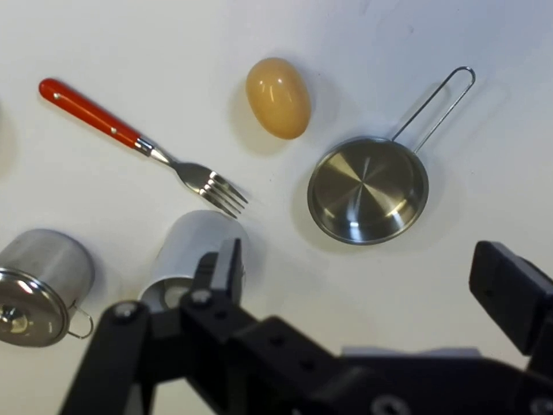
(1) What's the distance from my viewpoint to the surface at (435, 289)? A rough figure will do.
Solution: The camera is 429 millimeters from the surface at (435, 289).
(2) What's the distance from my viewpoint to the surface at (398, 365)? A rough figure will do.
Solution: The camera is 94 millimeters from the surface at (398, 365).
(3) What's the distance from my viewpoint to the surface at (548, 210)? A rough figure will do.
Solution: The camera is 377 millimeters from the surface at (548, 210).
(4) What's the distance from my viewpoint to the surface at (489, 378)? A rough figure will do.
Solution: The camera is 90 millimeters from the surface at (489, 378).
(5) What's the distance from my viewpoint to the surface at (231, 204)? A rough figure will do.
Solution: The camera is 390 millimeters from the surface at (231, 204).
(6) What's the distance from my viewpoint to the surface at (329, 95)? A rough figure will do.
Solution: The camera is 339 millimeters from the surface at (329, 95).
